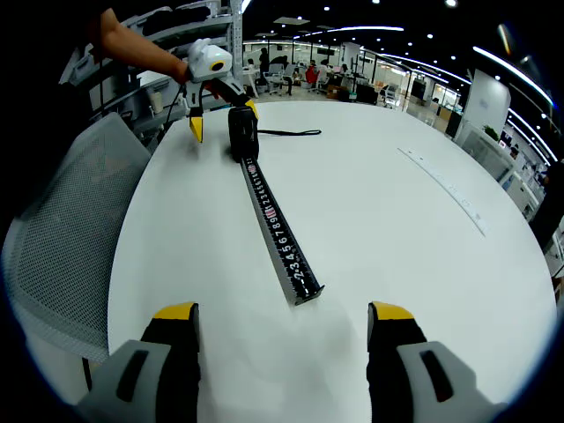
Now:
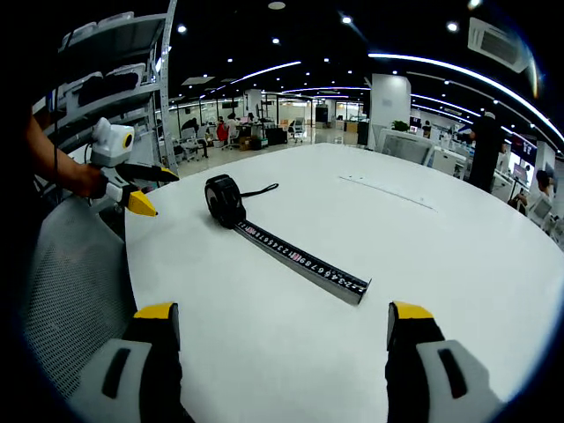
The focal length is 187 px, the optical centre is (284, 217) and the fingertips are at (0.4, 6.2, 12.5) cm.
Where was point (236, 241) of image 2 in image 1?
[234, 176]
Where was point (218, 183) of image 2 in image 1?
[243, 113]
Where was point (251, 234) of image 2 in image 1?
[249, 173]
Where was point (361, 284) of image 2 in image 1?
[312, 284]
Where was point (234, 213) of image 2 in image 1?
[247, 147]
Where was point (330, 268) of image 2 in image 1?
[293, 243]
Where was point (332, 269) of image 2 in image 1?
[295, 246]
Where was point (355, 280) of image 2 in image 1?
[309, 275]
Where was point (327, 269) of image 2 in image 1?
[290, 242]
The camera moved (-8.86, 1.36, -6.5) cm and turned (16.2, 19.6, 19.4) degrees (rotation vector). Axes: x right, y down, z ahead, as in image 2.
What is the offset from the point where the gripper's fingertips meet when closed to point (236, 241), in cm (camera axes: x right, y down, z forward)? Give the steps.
Same point in image 1: (234, 176)
Lens distortion: small
Without the rotation = (234, 176) rotated by (-16.2, -19.6, -19.4) degrees = (153, 261)
Parallax in x = 153 - 236 = -83 px
Pixels from centre = 153 - 284 = -131 px
Depth = (focal length * move right - pixels from centre * move ahead) / parallax = (187 * (-8.86) - (-131) * (-6.5)) / (-83) = (-1656.82 - 851.5) / (-83) = -2508.32 / (-83) = 30.2 cm
Right of the camera ~ -8.0 cm
Down from the camera ~ 4.0 cm
From the fingertips = (right, down, depth) - fingertips = (-8.0, 4.0, 30.2) - (0.4, 6.2, 12.5) = (-8.4, -2.2, 17.7) cm
Between the fingers? no
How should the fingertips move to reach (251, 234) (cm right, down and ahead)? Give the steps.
Same point in image 1: (249, 173)
Lens distortion: small
Without the rotation = (249, 173) rotated by (-16.2, -19.6, -19.4) degrees = (172, 251)
Parallax in x = 172 - 251 = -79 px
Pixels from centre = 172 - 284 = -112 px
Depth = (focal length * move right - pixels from centre * move ahead) / parallax = (187 * (-8.86) - (-112) * (-6.5)) / (-79) = (-1656.82 - 728) / (-79) = -2384.82 / (-79) = 30.2 cm
Right of the camera ~ -5.5 cm
Down from the camera ~ 2.8 cm
From the fingertips = (right, down, depth) - fingertips = (-5.5, 2.8, 30.2) - (0.4, 6.2, 12.5) = (-5.9, -3.4, 17.7) cm
Between the fingers? no
